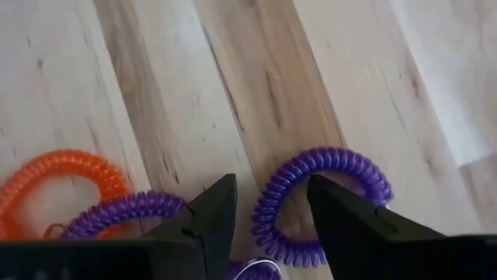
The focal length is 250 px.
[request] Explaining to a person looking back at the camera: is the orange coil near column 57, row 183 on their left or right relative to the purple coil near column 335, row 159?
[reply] right
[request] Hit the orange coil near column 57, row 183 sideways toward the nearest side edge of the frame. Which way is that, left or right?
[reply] left
